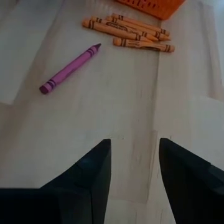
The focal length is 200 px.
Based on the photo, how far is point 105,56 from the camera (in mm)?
238

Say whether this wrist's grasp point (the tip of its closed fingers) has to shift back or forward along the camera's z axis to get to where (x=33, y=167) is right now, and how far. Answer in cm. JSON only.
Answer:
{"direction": "forward", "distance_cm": 5.5}

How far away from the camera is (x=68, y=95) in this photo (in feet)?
0.661

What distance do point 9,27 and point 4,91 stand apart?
0.269 feet

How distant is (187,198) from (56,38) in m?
0.215

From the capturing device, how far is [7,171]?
158mm

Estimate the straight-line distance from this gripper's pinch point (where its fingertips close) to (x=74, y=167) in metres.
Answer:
0.044

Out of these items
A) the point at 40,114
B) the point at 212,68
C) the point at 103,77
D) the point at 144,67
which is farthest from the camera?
the point at 212,68

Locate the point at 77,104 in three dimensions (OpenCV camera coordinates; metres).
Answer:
(-0.034, -0.007, 0.199)

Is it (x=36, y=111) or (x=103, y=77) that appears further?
(x=103, y=77)

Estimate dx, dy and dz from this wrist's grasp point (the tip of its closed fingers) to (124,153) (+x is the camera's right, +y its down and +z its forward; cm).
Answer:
(0.0, 2.0, 8.0)

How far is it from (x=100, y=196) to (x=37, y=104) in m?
0.136

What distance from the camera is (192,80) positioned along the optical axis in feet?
0.841

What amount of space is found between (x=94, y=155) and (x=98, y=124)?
11.3cm

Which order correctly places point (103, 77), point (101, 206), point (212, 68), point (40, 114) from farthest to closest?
1. point (212, 68)
2. point (103, 77)
3. point (40, 114)
4. point (101, 206)

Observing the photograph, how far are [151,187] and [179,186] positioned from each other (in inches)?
4.32

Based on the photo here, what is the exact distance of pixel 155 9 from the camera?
11.10 inches

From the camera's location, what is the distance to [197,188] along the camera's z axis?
6.5 centimetres

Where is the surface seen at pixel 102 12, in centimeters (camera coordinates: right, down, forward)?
(-1.3, -13.4, 27.1)

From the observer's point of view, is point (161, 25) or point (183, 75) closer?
point (183, 75)

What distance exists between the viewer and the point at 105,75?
0.738 feet

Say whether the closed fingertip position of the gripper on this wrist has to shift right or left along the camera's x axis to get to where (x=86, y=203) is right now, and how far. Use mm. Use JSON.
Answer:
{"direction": "left", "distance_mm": 19}

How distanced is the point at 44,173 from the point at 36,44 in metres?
0.138

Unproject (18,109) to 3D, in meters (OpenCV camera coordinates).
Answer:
(-0.084, -0.002, 0.182)

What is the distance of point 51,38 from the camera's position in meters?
0.228

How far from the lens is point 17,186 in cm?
15.5

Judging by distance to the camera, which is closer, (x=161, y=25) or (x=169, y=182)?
(x=169, y=182)
